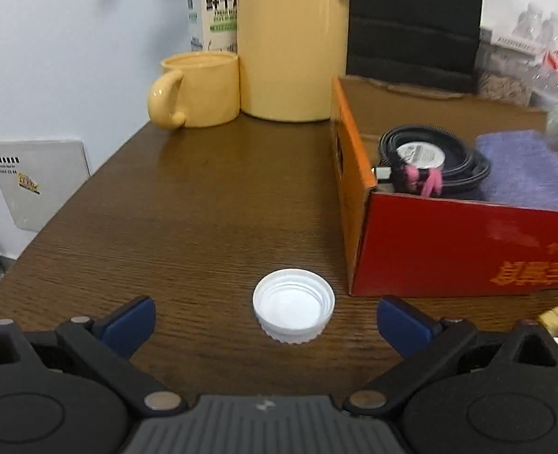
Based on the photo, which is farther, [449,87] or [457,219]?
[449,87]

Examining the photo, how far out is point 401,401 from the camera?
0.203ft

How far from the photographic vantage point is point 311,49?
36.1cm

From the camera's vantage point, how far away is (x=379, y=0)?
43.1 centimetres

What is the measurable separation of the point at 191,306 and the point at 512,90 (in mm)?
573

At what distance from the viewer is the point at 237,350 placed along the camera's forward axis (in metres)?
0.169

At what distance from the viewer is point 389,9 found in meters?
0.436

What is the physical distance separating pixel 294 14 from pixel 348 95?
111 millimetres

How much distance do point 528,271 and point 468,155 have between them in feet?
0.338

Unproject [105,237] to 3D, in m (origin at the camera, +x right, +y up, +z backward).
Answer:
(-0.127, -0.009, -0.237)

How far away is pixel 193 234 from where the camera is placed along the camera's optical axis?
24.2 centimetres

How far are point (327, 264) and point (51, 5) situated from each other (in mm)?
816

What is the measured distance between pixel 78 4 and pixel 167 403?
81.6 centimetres

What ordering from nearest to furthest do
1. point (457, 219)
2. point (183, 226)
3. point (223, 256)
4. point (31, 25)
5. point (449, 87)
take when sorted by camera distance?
1. point (457, 219)
2. point (223, 256)
3. point (183, 226)
4. point (449, 87)
5. point (31, 25)

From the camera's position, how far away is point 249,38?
36.7 centimetres

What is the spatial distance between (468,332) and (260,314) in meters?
0.105

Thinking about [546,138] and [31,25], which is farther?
[31,25]

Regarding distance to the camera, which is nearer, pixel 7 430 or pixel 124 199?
pixel 7 430

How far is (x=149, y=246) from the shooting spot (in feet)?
0.760

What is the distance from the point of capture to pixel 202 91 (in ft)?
1.221

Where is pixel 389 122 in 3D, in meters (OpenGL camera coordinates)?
(0.120, 0.111, -0.353)

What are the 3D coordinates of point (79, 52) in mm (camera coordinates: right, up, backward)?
(-444, 385, -619)

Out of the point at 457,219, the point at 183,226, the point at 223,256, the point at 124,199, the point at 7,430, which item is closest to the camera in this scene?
the point at 7,430
